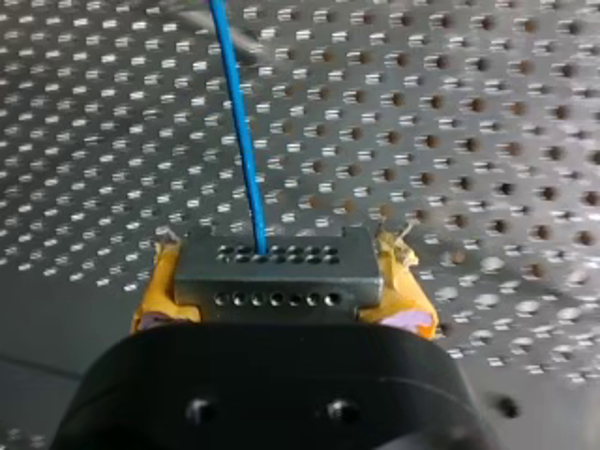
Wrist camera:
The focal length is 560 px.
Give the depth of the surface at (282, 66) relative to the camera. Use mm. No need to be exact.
311 mm
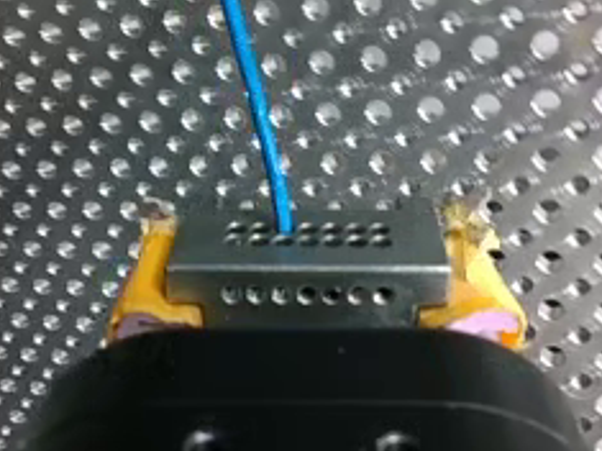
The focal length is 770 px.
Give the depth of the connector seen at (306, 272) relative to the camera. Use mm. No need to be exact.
116 mm
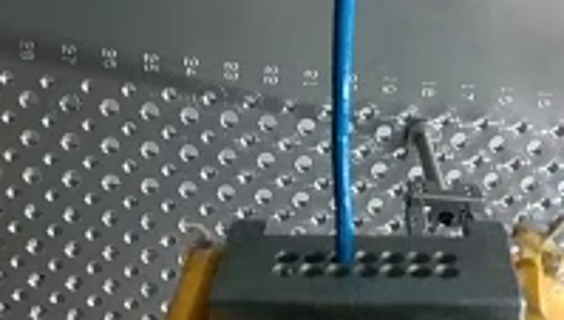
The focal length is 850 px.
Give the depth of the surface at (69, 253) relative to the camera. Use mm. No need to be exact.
474 mm
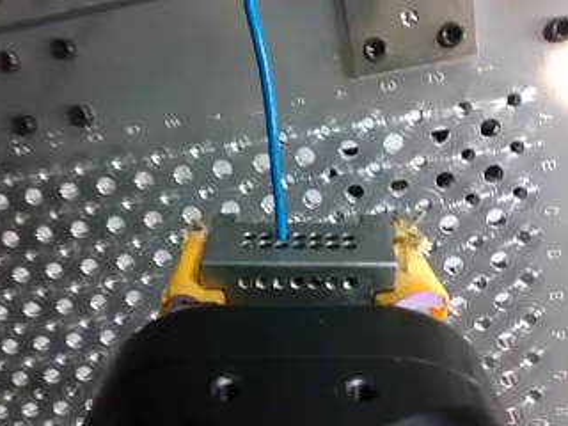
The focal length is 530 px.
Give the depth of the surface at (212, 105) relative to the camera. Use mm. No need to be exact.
247 mm
